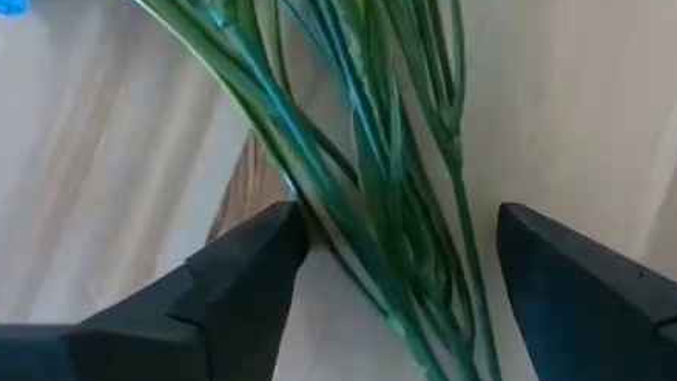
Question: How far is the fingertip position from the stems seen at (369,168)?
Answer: About 2.0 cm.

